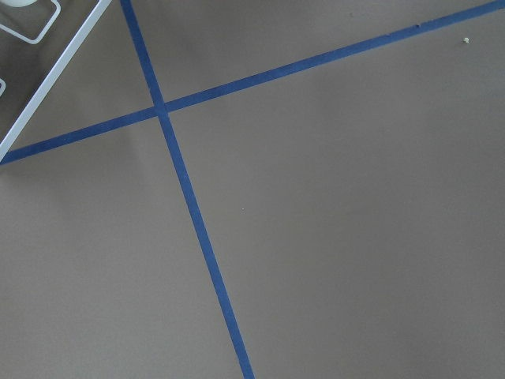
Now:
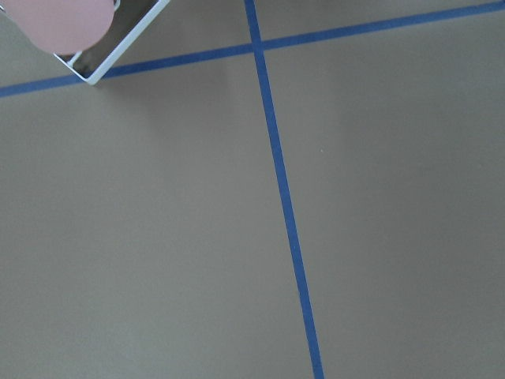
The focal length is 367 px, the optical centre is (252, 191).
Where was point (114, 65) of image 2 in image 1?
[11, 148]
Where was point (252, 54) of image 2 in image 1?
[156, 118]
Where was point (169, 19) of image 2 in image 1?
[63, 92]
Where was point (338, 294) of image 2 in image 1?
[279, 355]
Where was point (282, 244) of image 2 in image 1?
[214, 311]
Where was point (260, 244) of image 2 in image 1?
[191, 314]
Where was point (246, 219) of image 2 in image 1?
[173, 290]
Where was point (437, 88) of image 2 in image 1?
[356, 127]
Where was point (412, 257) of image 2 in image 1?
[351, 306]
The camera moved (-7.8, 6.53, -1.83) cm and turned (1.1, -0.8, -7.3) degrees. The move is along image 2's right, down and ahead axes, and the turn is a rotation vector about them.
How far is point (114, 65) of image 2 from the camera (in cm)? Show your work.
Same point in image 1: (11, 148)
Lens distortion: small
Without the rotation = (11, 148) rotated by (-1.1, 0.8, 7.3) degrees = (26, 126)
Parallax in x = 26 - 114 = -88 px
Pixels from centre = 26 - 252 = -226 px
Depth = (focal length × move right - pixels from centre × move ahead) / parallax = (367 × (-7.8) - (-226) × (-1.83)) / (-88) = (-2862.6 - 413.58) / (-88) = -3276.18 / (-88) = 37.2 cm
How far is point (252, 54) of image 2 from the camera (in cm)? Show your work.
Same point in image 1: (156, 118)
Lens distortion: small
Without the rotation = (156, 118) rotated by (-1.1, 0.8, 7.3) degrees = (171, 114)
Parallax in x = 171 - 252 = -81 px
Pixels from centre = 171 - 252 = -81 px
Depth = (focal length × move right - pixels from centre × move ahead) / parallax = (367 × (-7.8) - (-81) × (-1.83)) / (-81) = (-2862.6 - 148.23) / (-81) = -3010.83 / (-81) = 37.2 cm
